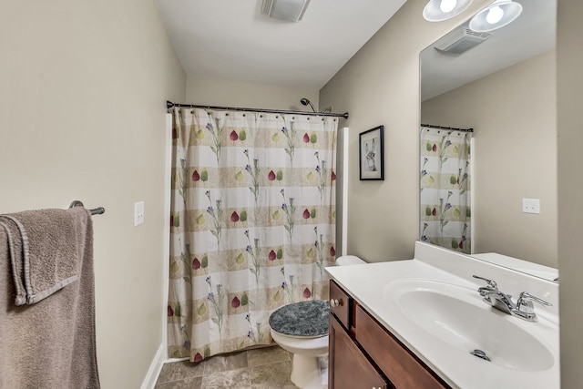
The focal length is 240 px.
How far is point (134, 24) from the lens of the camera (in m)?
1.15

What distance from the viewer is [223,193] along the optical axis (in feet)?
5.97

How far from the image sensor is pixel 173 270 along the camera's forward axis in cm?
173

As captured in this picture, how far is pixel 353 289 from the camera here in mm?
965

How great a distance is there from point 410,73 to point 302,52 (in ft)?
3.03

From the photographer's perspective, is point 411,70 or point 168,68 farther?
point 168,68

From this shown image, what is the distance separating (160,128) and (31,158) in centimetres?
108

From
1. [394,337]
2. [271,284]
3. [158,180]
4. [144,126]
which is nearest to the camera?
[394,337]

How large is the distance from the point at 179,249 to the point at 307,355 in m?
1.10

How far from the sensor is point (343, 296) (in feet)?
3.37

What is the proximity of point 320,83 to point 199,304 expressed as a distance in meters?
2.31

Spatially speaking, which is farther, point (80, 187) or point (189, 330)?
point (189, 330)

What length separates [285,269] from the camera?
1975mm

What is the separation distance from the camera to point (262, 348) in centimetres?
192

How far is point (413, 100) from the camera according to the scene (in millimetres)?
1344

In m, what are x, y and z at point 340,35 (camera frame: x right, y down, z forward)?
(0.35, -1.13, 1.72)

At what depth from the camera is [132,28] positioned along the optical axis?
3.70ft

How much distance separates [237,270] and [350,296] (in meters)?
1.09

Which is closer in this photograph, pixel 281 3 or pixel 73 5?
pixel 73 5

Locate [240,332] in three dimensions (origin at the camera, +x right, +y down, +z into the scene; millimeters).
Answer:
(-389, 1059, 1854)

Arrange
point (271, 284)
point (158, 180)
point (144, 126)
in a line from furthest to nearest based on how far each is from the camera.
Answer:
point (271, 284), point (158, 180), point (144, 126)

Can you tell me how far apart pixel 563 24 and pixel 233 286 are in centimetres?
196

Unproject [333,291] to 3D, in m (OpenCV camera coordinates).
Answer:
(0.20, 0.46, 1.12)
